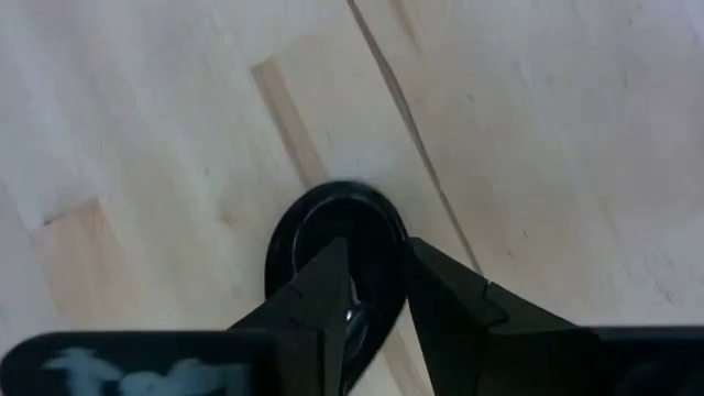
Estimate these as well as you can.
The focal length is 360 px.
Operator: Quick sanity check: is the small glossy black teardrop plate at (376,244) closer than 2 in to the end effector tips? (yes/no)
Robot: Yes.
